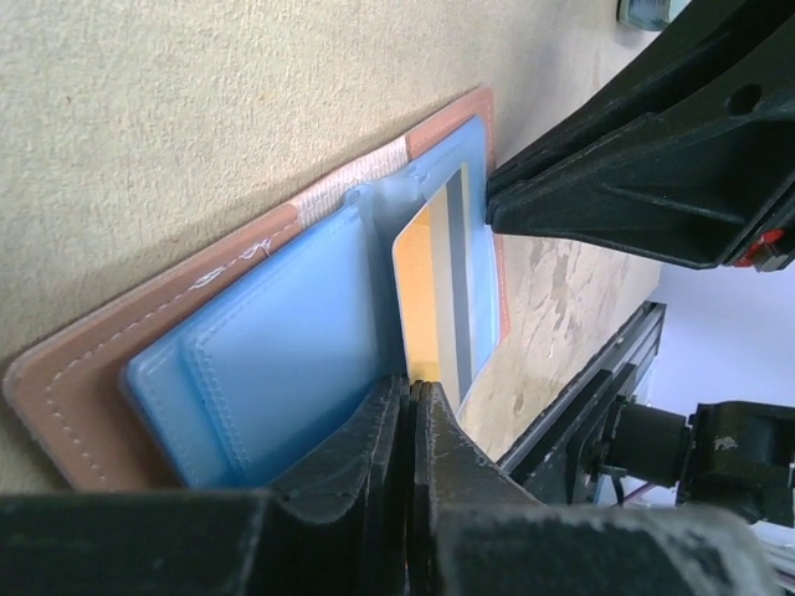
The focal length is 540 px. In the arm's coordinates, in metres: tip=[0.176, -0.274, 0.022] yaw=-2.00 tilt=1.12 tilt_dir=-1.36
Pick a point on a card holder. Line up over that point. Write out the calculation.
Card holder: at (258, 375)
Going straight down, the gripper lands at: (364, 376)
Gap right in the image ≈ -0.046 m
Gap up in the image ≈ 0.019 m
Image right, in the arm's axes = (cos(yaw), sin(yaw)) = (cos(-2.00), sin(-2.00)) = (-0.416, -0.909)
Image up, in the arm's axes = (-sin(yaw), cos(yaw)) = (0.909, -0.416)
Move = gap right × image right + gap up × image up = -0.046 × (-0.416, -0.909) + 0.019 × (0.909, -0.416) = (0.036, 0.034) m
New position = tip + move = (0.176, -0.274) + (0.036, 0.034) = (0.212, -0.240) m
Length of the move = √(0.036² + 0.034²) = 0.050 m
Already lined up (within 0.02 m)? 0.050 ≥ 0.02, so no
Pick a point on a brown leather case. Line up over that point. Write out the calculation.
Brown leather case: at (65, 396)
Going straight down, the gripper lands at: (364, 376)
Gap right in the image ≈ -0.079 m
Gap up in the image ≈ 0.026 m (as if seen from straight overhead; perspective puts the point's pixel below the landing spot)
Image right, in the arm's axes = (cos(yaw), sin(yaw)) = (cos(-2.00), sin(-2.00)) = (-0.416, -0.909)
Image up, in the arm's axes = (-sin(yaw), cos(yaw)) = (0.909, -0.416)
Move = gap right × image right + gap up × image up = -0.079 × (-0.416, -0.909) + 0.026 × (0.909, -0.416) = (0.056, 0.061) m
New position = tip + move = (0.176, -0.274) + (0.056, 0.061) = (0.232, -0.213) m
Length of the move = √(0.056² + 0.061²) = 0.083 m
Already lined up (within 0.02 m)? 0.083 ≥ 0.02, so no
